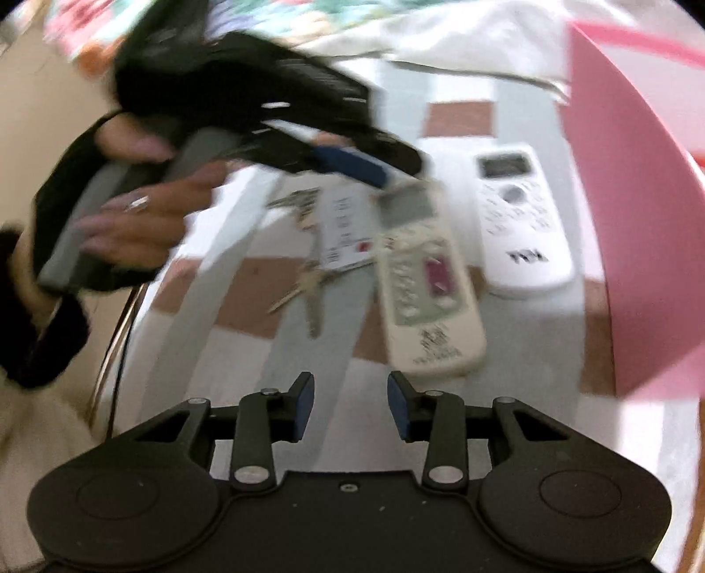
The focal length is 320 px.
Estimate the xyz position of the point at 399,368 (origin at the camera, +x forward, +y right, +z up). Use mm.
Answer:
(169, 27, -33)

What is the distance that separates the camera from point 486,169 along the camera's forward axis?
0.200m

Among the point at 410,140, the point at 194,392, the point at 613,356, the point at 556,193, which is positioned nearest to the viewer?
the point at 613,356

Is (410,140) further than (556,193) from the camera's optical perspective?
Yes

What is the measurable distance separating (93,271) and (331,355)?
0.470 ft

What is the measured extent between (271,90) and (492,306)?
0.519ft

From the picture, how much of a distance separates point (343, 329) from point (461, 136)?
19.6 cm

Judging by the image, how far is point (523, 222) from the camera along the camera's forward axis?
0.170 metres

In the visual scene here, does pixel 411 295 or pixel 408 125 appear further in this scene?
pixel 408 125

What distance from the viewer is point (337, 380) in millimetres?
190

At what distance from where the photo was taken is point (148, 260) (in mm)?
137

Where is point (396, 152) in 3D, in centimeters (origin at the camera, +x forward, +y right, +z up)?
(16.6, 2.7, 8.5)

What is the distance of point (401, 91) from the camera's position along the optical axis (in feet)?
1.012

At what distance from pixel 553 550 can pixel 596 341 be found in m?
0.146

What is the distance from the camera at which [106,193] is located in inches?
4.61

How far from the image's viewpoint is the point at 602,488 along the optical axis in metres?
0.042

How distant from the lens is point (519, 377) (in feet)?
0.488

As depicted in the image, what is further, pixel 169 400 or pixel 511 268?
pixel 169 400

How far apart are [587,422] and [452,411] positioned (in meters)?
0.101

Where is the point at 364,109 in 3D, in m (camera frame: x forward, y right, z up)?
(0.131, 0.007, 0.090)

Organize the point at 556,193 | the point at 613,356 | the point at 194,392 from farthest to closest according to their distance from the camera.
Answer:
the point at 194,392 > the point at 556,193 > the point at 613,356

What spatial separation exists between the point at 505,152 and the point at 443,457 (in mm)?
220

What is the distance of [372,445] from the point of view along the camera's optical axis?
6.42 inches
